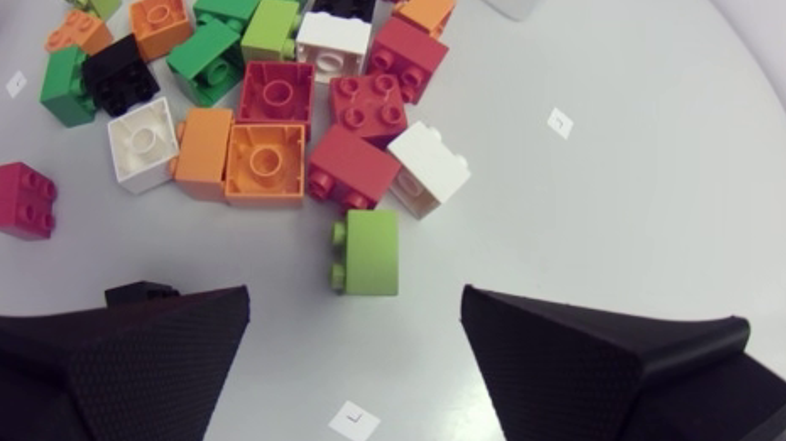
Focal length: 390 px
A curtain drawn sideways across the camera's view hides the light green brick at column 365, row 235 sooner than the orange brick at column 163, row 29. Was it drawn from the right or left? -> Right
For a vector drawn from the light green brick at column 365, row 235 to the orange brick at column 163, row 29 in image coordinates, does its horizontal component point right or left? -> Left
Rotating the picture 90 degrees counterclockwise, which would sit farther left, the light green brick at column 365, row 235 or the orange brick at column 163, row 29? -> The orange brick
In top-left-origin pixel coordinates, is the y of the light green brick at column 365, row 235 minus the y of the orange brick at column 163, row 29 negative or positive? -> Positive
